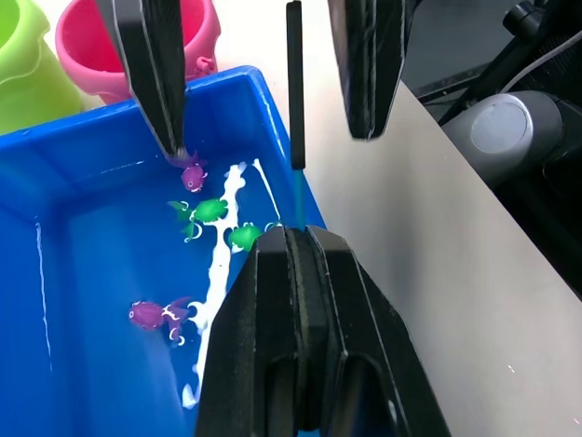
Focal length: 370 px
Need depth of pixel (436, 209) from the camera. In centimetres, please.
26 centimetres
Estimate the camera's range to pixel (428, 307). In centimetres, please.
23 centimetres
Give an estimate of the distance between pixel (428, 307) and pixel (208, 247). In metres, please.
0.15 metres
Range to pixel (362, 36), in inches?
3 inches
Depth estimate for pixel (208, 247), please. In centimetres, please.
23 centimetres
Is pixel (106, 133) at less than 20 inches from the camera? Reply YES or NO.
YES
